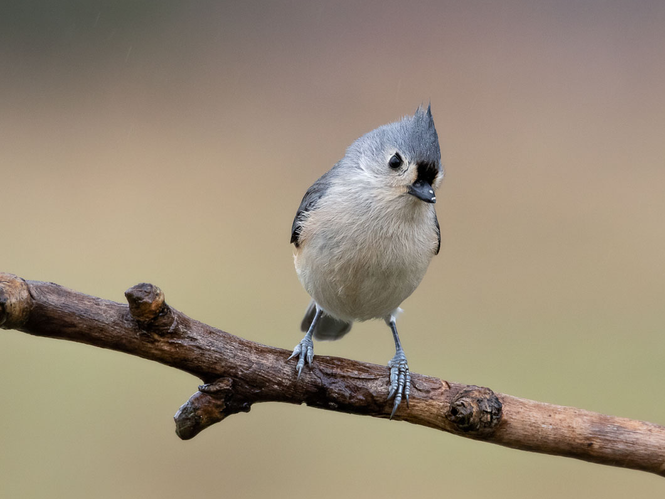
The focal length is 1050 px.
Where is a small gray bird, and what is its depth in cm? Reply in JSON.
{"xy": [369, 235], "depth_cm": 39.1}
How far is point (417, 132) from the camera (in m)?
0.39
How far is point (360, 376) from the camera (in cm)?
37.6
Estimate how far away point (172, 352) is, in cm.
35.0
